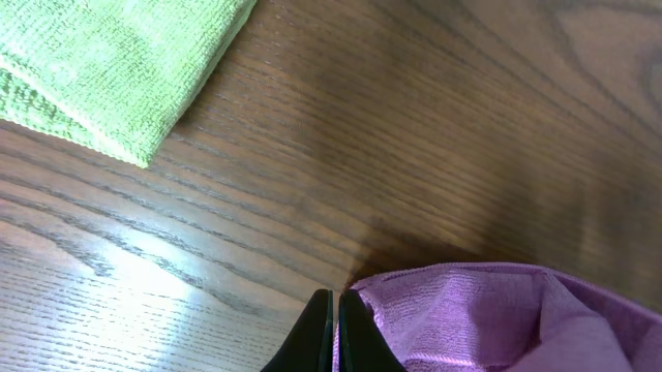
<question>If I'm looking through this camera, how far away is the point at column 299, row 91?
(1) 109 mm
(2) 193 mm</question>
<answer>2</answer>
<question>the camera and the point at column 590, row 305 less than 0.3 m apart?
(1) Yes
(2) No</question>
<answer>1</answer>
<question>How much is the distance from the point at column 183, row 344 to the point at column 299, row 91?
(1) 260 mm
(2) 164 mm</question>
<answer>2</answer>
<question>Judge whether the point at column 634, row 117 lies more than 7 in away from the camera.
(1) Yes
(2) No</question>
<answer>1</answer>
